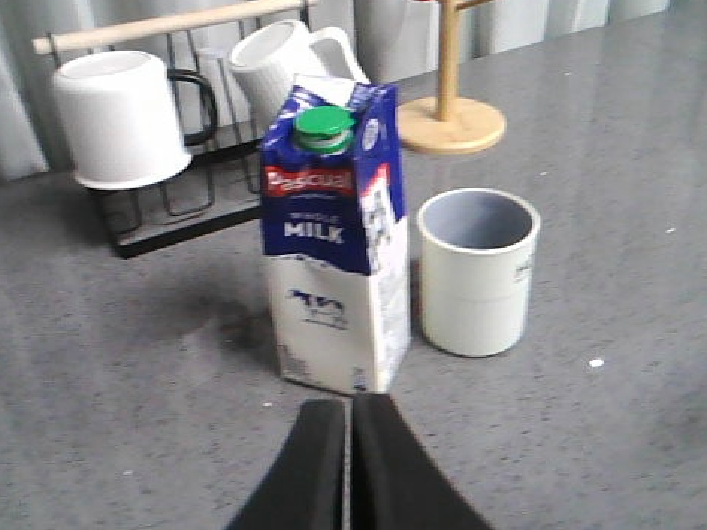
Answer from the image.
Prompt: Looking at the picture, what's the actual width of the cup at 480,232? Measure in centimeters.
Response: ~7.4 cm

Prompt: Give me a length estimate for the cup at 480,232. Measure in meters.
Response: ~0.120 m

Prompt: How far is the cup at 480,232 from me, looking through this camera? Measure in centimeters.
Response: ~54.1 cm

